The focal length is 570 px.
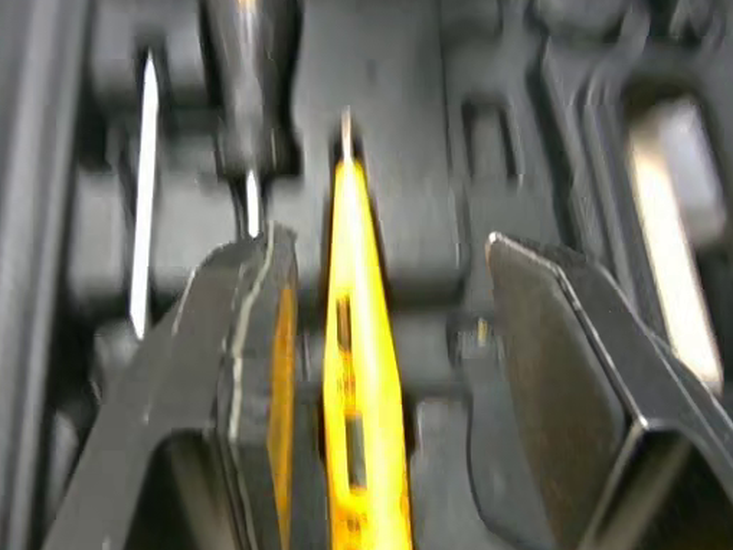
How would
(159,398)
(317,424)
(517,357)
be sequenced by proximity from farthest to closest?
(317,424) > (517,357) > (159,398)

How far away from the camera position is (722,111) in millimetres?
140

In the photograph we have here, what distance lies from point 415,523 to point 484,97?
0.342ft

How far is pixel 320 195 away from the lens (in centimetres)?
12.9

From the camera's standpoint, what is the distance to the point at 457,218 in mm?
131

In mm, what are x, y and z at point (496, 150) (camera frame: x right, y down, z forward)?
(32, -31, 143)

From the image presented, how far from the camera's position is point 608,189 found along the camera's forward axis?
131 mm

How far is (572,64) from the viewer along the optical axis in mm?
145

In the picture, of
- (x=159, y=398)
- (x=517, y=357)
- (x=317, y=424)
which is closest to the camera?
(x=159, y=398)

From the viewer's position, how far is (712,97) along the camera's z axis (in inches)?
5.59

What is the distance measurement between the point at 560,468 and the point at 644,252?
71mm

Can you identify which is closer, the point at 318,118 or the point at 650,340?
the point at 650,340

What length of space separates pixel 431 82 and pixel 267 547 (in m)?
0.12

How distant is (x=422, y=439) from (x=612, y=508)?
51mm

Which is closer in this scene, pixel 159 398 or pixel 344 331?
pixel 159 398

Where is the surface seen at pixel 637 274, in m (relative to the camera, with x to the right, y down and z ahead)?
(0.059, 0.000, 0.124)

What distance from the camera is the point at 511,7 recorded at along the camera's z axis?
0.16m

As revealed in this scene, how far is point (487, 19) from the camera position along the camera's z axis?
158 millimetres

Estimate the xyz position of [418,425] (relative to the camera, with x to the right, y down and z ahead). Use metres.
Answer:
(0.010, 0.030, 0.113)

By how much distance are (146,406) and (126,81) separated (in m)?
0.11

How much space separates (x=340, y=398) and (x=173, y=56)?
0.09 m

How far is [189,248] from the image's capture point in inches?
4.88
